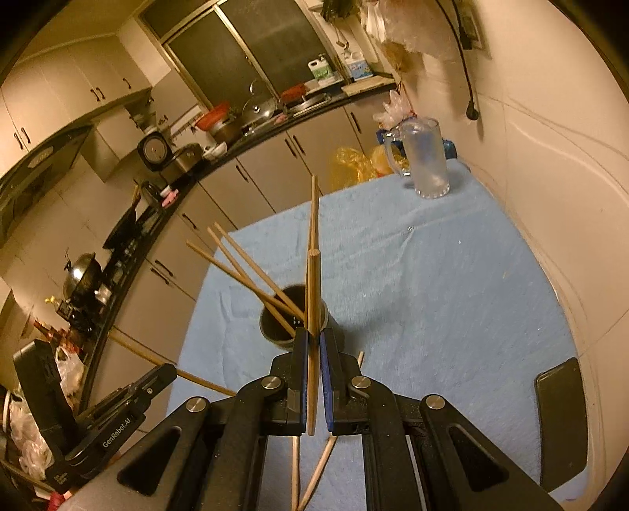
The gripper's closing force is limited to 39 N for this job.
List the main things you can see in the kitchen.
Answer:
In view are a table with a cloth, wooden sticks, a dark round container, a clear pitcher, a dark phone-like object, cabinets, pots, plastic bags and a black gripper.
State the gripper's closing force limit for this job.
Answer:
39 N
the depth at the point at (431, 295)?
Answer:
Approx. 31.4cm.
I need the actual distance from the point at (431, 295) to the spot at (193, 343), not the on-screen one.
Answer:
Approx. 47.3cm.
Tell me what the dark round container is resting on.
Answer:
The dark round container is on the cloth-covered table.
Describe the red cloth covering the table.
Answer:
The cloth covering the table is light blue, not red.
